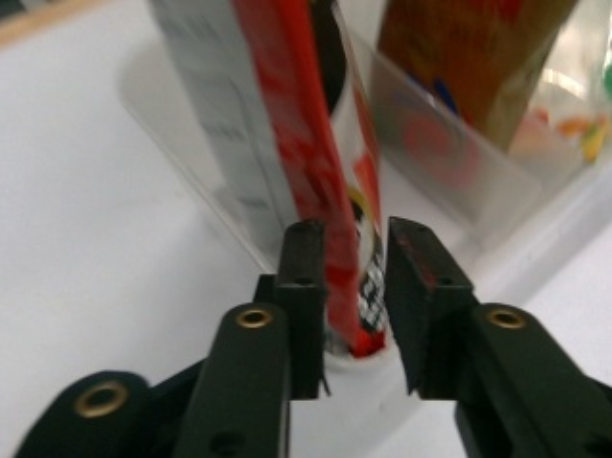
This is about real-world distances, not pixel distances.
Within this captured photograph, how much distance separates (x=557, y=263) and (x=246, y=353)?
212mm

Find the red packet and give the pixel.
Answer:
(330, 183)

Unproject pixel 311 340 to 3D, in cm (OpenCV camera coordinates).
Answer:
(0.1, 1.9, 7.3)

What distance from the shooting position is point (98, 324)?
20.4 centimetres

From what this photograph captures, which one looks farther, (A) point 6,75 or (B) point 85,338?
(A) point 6,75

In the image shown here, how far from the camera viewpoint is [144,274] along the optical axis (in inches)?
8.50

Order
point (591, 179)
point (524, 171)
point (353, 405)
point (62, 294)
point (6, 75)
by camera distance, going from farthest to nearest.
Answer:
point (6, 75) > point (591, 179) > point (62, 294) > point (353, 405) > point (524, 171)

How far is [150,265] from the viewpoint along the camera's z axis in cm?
21.9

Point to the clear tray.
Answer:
[474, 192]

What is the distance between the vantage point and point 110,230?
228 mm

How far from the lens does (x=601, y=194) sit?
23.7 cm

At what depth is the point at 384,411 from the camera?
0.611ft

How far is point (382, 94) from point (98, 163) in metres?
0.17

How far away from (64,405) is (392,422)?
160 millimetres

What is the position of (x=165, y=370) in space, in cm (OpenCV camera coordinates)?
(-6.5, 6.6, 19.4)

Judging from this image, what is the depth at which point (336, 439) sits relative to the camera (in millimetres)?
181

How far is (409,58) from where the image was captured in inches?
7.18

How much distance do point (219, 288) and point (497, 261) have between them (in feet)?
0.48

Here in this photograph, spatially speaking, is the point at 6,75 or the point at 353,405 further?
the point at 6,75
